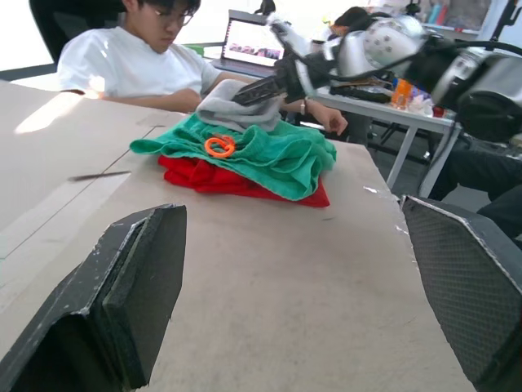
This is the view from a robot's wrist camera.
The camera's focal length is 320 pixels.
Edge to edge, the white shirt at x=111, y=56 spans 16 cm.
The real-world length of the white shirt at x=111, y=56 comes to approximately 49 cm.
